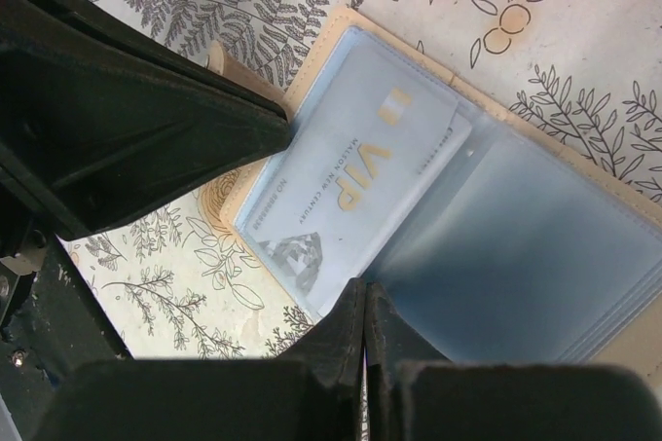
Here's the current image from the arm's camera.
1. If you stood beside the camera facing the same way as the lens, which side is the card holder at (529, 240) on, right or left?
right
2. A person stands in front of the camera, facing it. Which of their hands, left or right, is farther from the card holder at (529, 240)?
right
